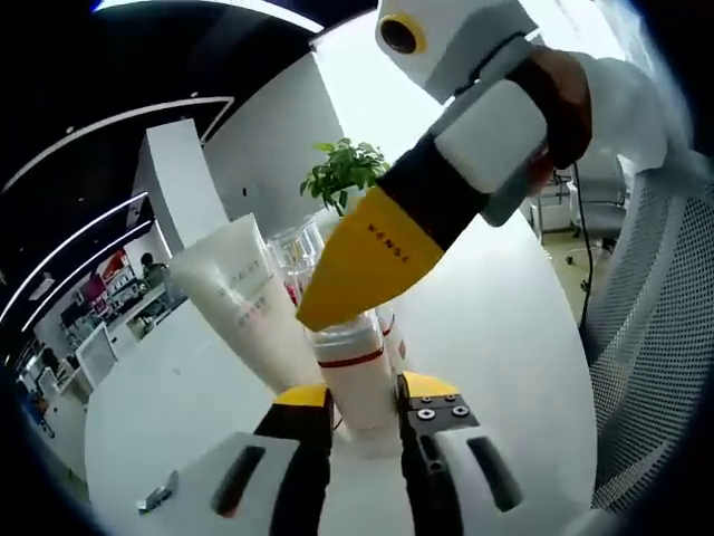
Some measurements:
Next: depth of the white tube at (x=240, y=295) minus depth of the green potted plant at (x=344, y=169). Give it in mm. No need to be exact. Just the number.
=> -773
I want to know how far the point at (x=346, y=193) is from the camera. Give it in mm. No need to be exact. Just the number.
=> 917
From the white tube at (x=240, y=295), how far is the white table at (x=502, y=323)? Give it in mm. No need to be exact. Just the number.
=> 243
